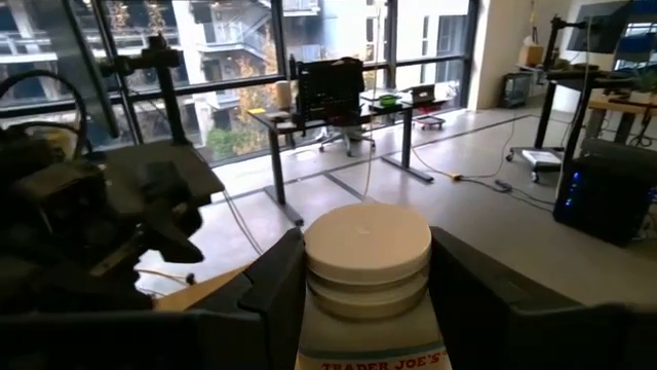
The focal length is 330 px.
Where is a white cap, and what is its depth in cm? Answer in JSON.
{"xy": [368, 239], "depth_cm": 9.3}
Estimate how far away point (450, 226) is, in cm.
247.9
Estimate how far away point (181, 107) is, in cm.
339.6
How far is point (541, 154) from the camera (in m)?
3.250
